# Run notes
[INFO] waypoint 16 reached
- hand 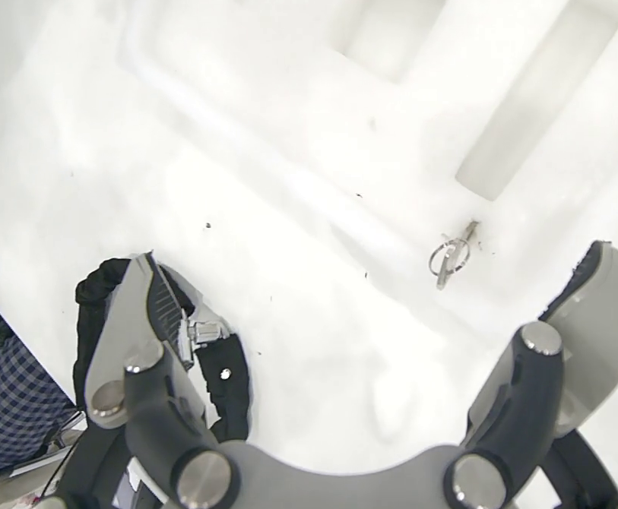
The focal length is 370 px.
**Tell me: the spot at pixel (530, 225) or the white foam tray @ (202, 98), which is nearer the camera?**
The spot at pixel (530, 225).

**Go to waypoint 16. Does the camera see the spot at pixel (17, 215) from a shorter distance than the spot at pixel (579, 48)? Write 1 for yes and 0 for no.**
0

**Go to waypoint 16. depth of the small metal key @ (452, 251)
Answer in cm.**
17.7 centimetres.

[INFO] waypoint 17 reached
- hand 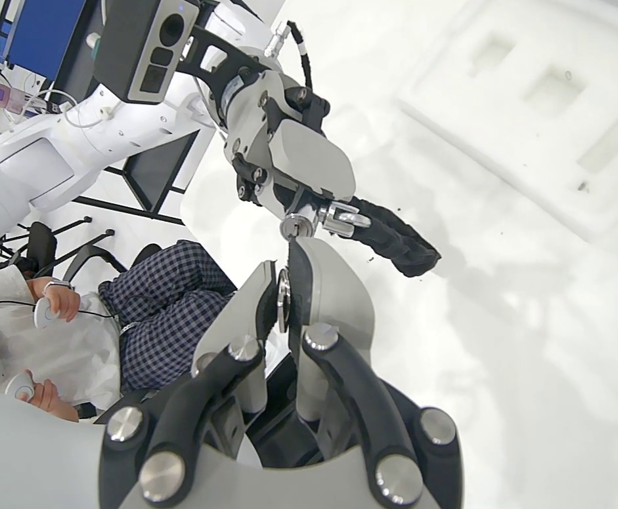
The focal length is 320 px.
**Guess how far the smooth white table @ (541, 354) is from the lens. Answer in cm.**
35.9 centimetres.

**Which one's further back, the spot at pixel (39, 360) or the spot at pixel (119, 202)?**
The spot at pixel (119, 202).

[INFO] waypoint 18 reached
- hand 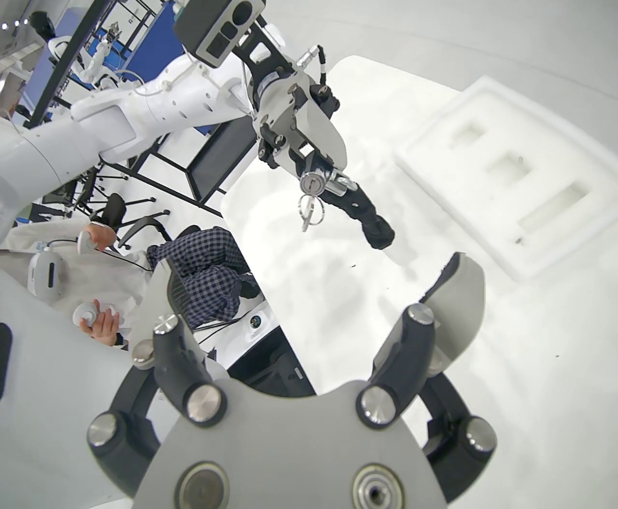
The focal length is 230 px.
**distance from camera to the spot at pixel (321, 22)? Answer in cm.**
169.4 centimetres.

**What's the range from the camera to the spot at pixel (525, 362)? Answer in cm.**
29.2 centimetres.

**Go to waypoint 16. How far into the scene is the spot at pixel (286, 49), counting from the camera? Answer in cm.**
20.6 centimetres.

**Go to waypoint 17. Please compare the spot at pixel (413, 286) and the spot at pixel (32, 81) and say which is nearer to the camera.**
The spot at pixel (413, 286).

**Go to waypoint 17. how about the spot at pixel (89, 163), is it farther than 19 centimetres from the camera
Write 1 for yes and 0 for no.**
1

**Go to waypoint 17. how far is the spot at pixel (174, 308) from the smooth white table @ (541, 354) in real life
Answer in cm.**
84.7 centimetres.

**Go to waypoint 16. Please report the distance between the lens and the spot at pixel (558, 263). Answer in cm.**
15.7 centimetres.

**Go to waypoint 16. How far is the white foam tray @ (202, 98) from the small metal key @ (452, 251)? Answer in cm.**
20.3 centimetres.

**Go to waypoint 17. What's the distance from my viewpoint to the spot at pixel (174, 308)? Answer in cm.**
88.0 centimetres.

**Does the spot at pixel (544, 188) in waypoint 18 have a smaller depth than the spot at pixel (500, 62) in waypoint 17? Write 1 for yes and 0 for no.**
1

